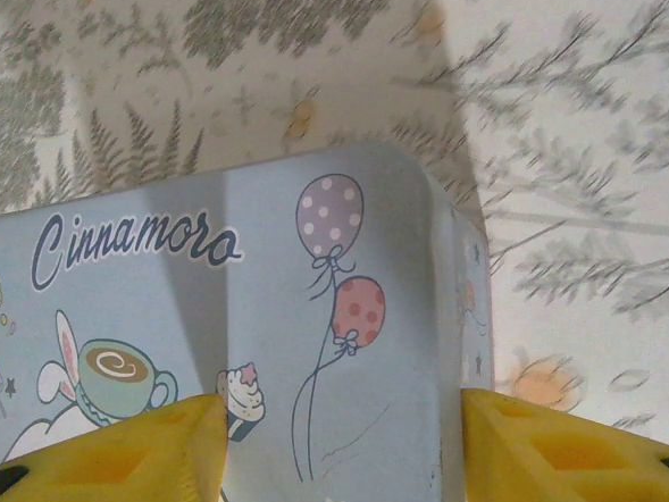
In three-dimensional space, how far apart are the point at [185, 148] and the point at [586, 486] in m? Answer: 0.212
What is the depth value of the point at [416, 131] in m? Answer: 0.162
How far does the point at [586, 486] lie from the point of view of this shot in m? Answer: 0.059
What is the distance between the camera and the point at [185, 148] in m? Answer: 0.221
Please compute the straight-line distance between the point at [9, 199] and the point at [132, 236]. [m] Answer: 0.257
